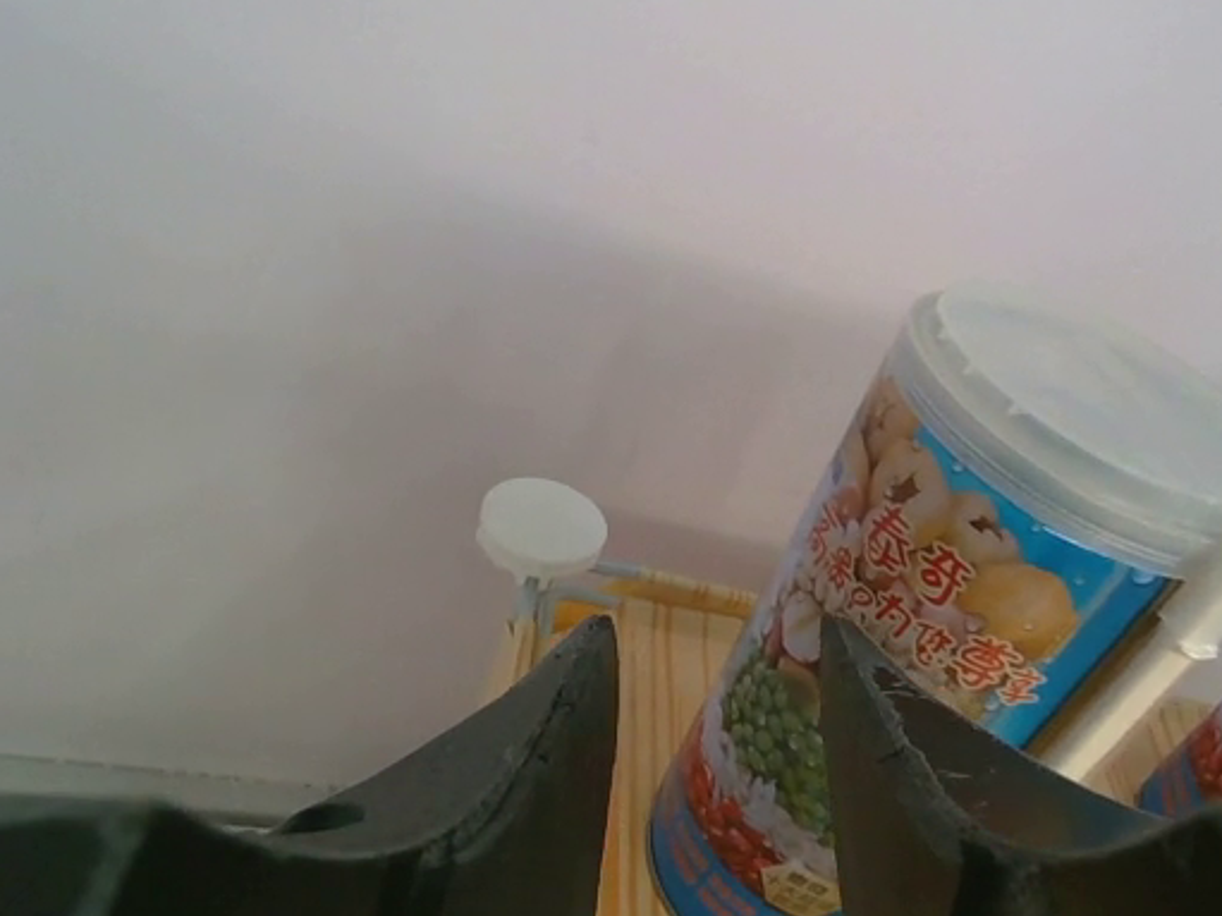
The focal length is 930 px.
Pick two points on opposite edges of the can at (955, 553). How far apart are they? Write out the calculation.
Actual size ≈ 14.9 cm
Edges: (651, 862), (1157, 350)
Apparent size = sqrt((1157 - 651)^2 + (862 - 350)^2) = 720 px
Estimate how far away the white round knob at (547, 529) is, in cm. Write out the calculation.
Actual size ≈ 3.6 cm
Edges: (479, 529), (606, 529)
Apparent size = 606 - 479 = 127 px
Depth = focal length * actual size / apparent size = 930 * 3.6 / 127 = 26.4 cm
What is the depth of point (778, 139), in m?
0.311
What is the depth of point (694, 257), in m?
0.336
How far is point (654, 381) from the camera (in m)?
0.370
